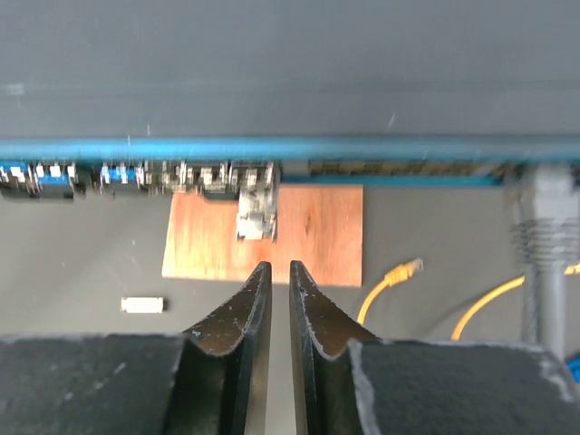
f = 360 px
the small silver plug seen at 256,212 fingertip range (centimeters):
3.5
